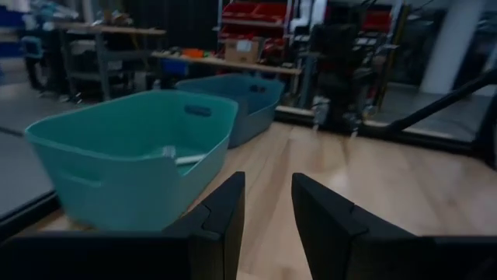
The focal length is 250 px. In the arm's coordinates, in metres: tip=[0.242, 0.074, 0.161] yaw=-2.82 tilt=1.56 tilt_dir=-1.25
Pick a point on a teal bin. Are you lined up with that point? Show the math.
Teal bin: pixel (126, 190)
Going straight down, the gripper lands: below the image
Gap right in the image: about -0.129 m
Gap up in the image: about 0.126 m
Image right, in the arm's axes = (cos(yaw), sin(yaw)) = (cos(-2.82), sin(-2.82)) = (-0.949, -0.316)
Image up, in the arm's axes = (-sin(yaw), cos(yaw)) = (0.316, -0.949)
Move = gap right * image right + gap up * image up = -0.129 * (-0.949, -0.316) + 0.126 * (0.316, -0.949) = (0.162, -0.079) m
New position = tip + move = (0.242, 0.074) + (0.162, -0.079) = (0.404, -0.005) m
Distance to move = sqrt(0.162^2 + (-0.079)^2) = 0.180 m
Lined up (within 0.02 m)? 0.180 >= 0.02, so no
